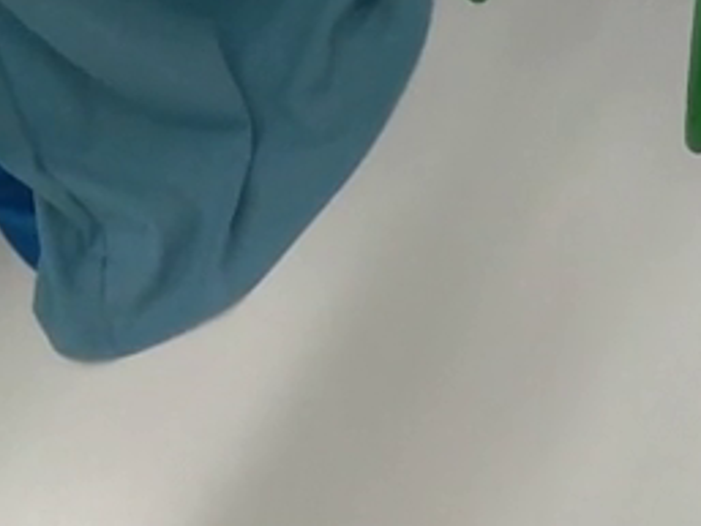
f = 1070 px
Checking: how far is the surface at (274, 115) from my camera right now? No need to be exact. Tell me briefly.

Close to 64 centimetres.

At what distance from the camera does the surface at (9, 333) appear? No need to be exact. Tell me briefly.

Roughly 61 centimetres from the viewpoint.

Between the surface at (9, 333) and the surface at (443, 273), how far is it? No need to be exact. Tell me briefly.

I get 25 centimetres.

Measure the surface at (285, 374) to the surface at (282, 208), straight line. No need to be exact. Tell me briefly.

~10 centimetres

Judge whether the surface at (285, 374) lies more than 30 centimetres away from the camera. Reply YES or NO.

YES

